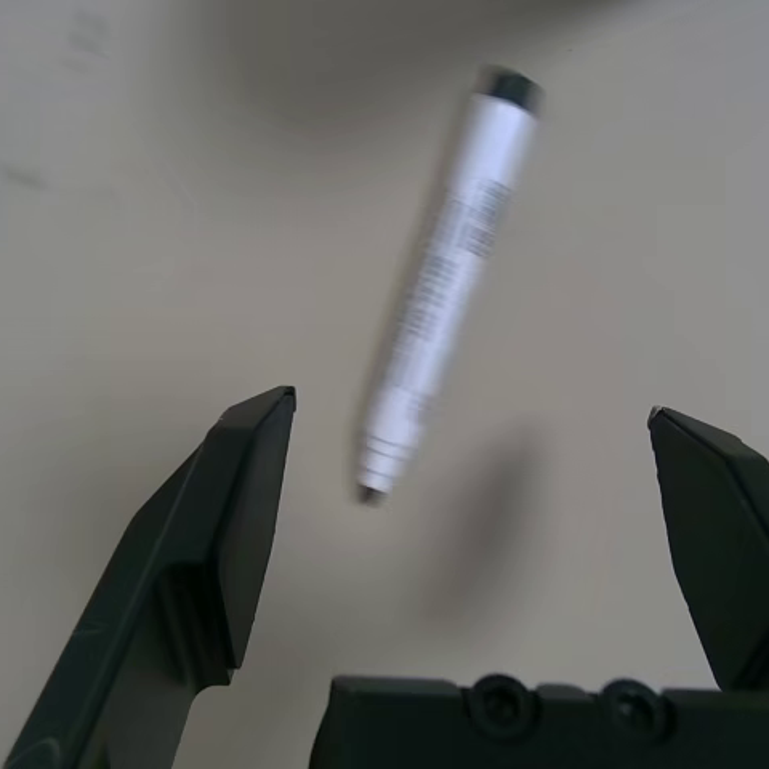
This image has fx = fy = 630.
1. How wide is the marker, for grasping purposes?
1.5 cm
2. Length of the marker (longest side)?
11.9 cm
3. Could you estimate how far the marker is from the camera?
16.5 cm
